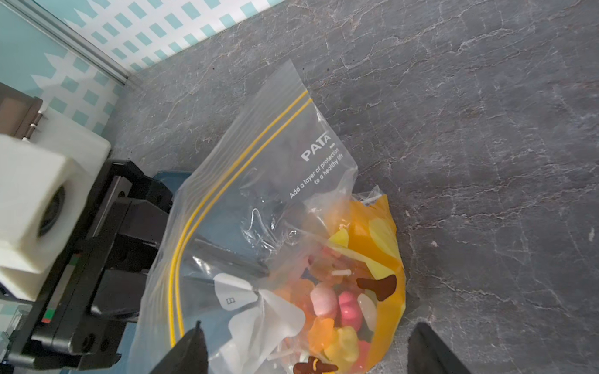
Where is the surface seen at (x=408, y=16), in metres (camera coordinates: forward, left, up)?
(0.318, -0.120, 0.174)

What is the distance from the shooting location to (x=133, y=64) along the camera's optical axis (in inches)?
31.50

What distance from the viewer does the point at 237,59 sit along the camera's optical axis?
1.618ft

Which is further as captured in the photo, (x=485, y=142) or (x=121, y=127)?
(x=121, y=127)

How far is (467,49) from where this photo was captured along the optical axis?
0.264m

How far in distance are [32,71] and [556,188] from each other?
3.169 feet

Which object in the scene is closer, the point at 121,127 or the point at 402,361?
the point at 402,361

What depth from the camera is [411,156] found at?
25.3 centimetres

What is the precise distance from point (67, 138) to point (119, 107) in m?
0.194

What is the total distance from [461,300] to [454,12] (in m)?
0.254

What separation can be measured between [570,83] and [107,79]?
0.978m

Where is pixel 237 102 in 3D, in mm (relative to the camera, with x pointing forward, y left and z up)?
(442, 93, 119)

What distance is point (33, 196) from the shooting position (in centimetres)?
10.9

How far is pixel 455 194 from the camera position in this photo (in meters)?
0.222

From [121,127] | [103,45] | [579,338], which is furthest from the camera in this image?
[103,45]

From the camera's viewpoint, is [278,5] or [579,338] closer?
[579,338]

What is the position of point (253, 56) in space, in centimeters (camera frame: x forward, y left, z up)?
(46.9, 7.4, 19.5)

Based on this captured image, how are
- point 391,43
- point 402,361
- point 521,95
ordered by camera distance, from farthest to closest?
1. point 391,43
2. point 521,95
3. point 402,361

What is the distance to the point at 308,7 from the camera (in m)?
0.436

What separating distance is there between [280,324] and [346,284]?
45mm

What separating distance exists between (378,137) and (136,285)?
0.735 feet

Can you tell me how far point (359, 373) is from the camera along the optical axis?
0.564 ft

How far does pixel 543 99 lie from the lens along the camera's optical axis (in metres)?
0.213
